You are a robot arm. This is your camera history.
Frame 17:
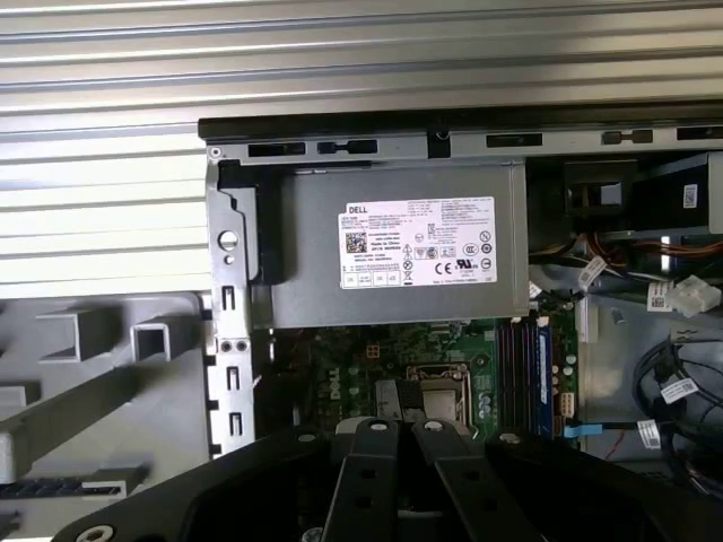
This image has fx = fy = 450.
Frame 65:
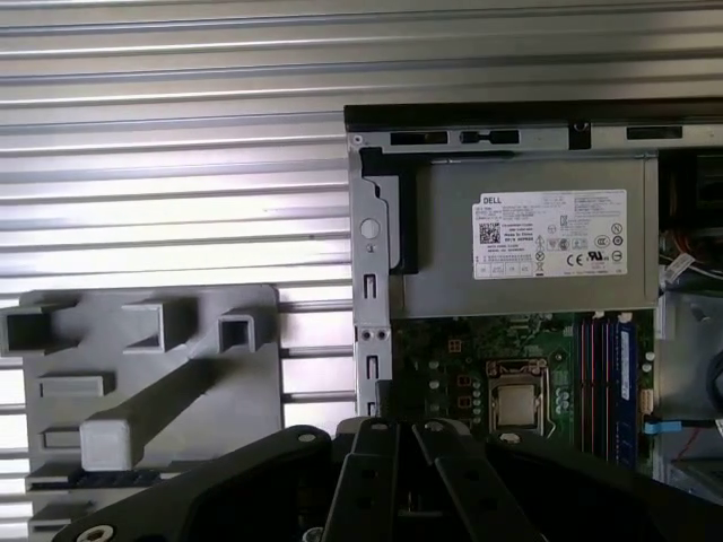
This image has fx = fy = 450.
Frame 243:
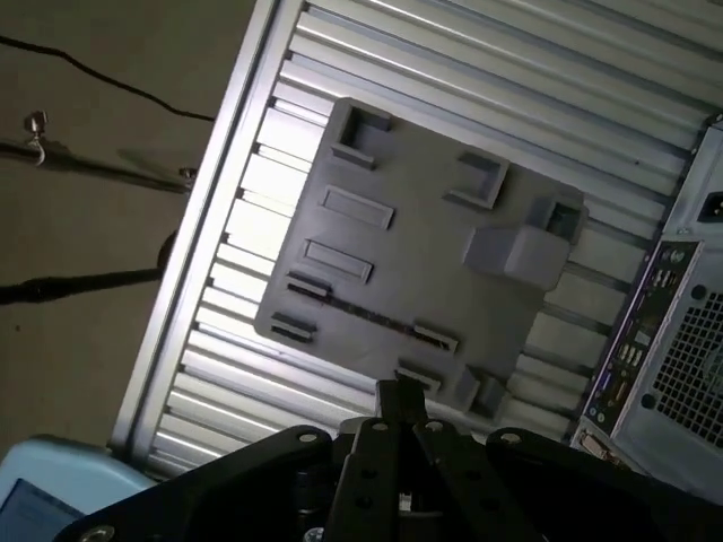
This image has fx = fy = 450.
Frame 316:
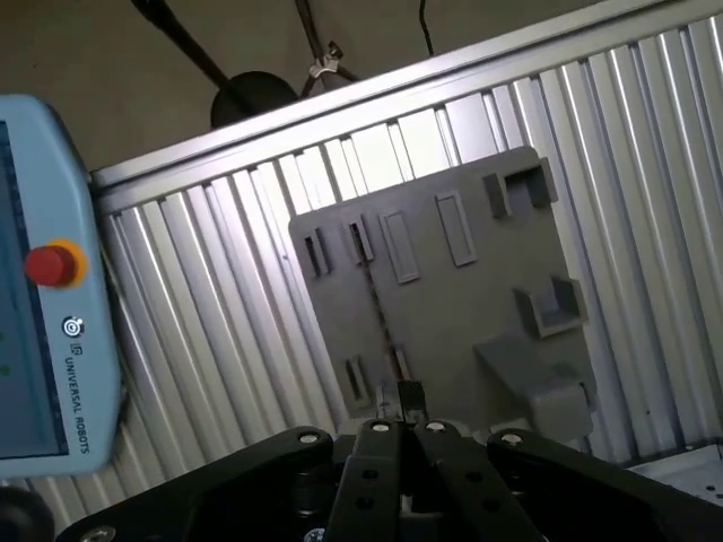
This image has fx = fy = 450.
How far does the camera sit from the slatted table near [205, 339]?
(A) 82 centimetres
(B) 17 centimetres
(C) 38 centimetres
(C)

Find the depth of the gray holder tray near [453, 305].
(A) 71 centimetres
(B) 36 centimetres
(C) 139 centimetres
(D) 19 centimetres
(B)

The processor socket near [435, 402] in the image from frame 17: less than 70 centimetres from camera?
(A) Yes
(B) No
(A)

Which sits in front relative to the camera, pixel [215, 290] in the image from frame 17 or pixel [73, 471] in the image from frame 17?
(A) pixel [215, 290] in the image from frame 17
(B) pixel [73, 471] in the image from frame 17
(A)

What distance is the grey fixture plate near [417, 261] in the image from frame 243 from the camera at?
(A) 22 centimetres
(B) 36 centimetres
(B)

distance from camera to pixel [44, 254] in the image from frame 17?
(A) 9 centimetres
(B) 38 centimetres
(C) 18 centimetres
(B)

